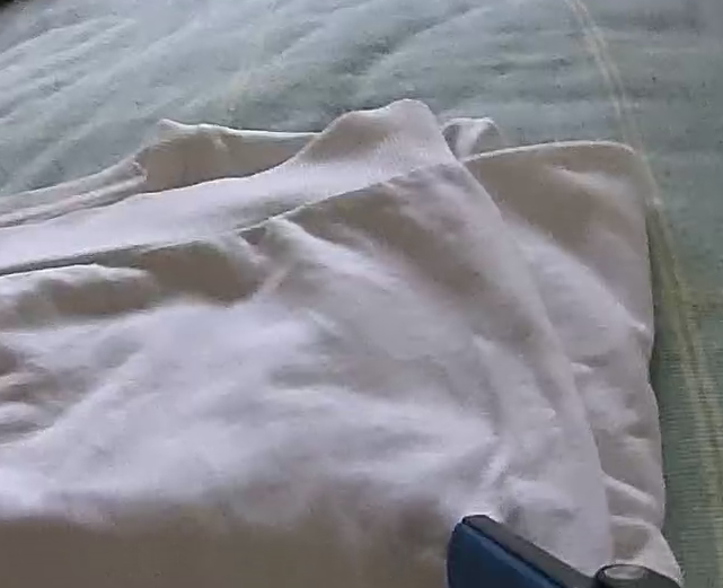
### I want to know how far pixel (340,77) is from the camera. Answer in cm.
35.9 cm.

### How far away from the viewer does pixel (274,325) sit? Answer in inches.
8.6 in.

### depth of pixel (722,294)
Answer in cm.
22.5 cm.

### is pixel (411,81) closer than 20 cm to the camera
No.

